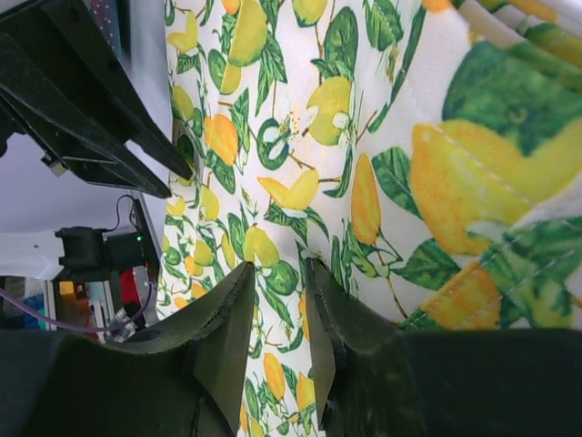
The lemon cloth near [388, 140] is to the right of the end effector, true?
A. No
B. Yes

B. Yes

